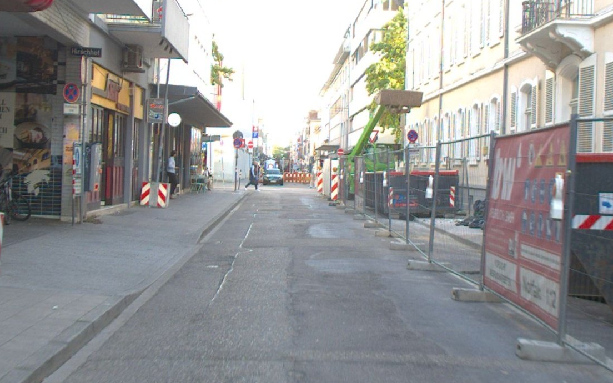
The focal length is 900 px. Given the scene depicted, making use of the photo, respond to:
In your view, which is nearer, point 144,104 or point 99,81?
point 99,81

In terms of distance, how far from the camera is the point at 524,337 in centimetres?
775

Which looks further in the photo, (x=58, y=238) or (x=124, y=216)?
(x=124, y=216)

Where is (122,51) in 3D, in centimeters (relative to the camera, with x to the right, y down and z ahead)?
(-502, -363, 2434)

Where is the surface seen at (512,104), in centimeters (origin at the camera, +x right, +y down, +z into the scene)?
(641, -260, 2783)

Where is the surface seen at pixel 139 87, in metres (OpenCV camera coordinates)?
(-5.21, -3.07, 27.77)

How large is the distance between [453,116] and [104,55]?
2099 cm

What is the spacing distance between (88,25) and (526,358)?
15013mm

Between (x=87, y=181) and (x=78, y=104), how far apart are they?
5.40 ft

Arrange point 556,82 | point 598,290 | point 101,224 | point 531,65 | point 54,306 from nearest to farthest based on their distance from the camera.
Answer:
point 54,306 < point 598,290 < point 101,224 < point 556,82 < point 531,65

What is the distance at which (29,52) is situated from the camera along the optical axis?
20.1 m

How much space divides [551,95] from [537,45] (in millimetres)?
1350

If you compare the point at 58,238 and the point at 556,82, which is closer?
the point at 58,238

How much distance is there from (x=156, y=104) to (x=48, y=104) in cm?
919

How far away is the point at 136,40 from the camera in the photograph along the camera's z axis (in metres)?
24.0

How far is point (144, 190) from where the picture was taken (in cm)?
2863

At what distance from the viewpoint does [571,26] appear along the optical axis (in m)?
20.7

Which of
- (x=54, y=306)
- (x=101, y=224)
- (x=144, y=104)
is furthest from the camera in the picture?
(x=144, y=104)

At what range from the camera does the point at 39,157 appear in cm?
2023

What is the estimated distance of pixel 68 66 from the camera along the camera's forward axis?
20.0m

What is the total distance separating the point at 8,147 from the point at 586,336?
593 inches

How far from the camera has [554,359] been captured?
7384 mm

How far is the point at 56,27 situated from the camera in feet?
57.0
